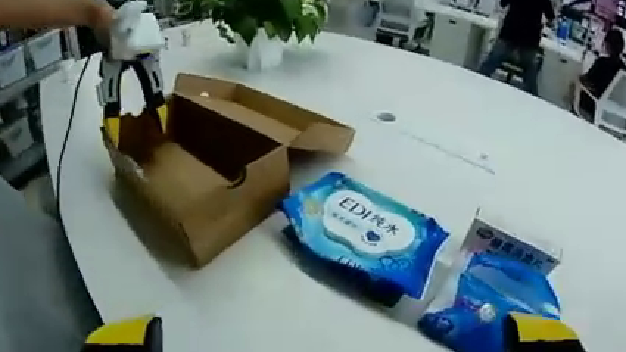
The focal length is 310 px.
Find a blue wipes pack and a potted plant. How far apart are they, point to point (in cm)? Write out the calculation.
Blue wipes pack: pixel (348, 223), depth ≈ 33.5 cm
Potted plant: pixel (257, 12), depth ≈ 70.0 cm
Gap across the image ≈ 53.2 cm
Depth gap = 70.0 - 33.5 = 36.5 cm
Straight-line distance = sqrt(gap across the image^2 + depth gap^2) = sqrt(53.2^2 + 36.5^2) = 64.5 cm
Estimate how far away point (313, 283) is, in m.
0.32
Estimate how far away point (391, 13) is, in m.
3.07
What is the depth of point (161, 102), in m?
0.41
